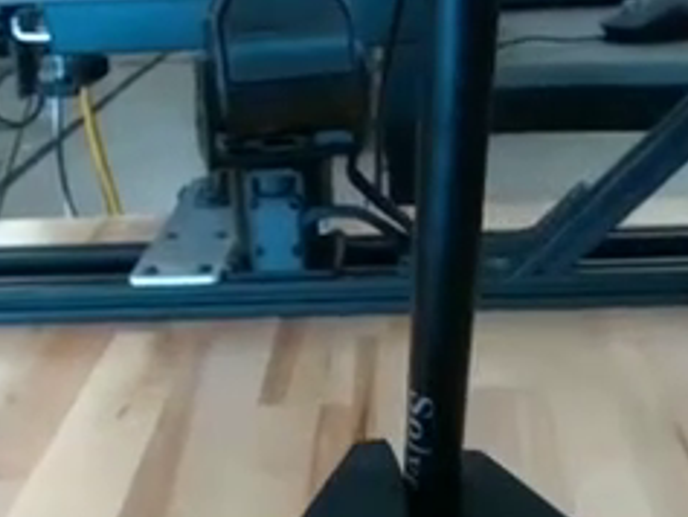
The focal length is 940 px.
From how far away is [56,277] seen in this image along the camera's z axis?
0.57 meters

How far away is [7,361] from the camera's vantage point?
484 millimetres

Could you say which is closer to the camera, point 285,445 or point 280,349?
point 285,445

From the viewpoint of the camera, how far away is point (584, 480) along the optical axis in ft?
1.19

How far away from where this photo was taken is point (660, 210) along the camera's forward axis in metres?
0.58

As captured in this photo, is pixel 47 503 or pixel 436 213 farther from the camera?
pixel 47 503

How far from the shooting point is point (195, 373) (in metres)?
0.46

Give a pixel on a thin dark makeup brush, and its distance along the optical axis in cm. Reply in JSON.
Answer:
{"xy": [442, 143], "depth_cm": 8.4}

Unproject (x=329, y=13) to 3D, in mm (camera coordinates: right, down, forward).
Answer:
(-7, -116, 456)

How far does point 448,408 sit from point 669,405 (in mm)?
352

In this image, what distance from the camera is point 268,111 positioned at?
462 millimetres

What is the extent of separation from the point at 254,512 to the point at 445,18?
30.0 cm

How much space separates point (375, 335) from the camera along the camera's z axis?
1.602 ft

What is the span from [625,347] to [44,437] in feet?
0.92

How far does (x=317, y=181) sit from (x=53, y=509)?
0.23 metres

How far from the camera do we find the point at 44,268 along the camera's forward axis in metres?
0.57

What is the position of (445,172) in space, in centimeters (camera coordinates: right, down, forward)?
(0.9, -0.7, 8.4)

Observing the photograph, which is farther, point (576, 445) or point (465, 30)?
point (576, 445)
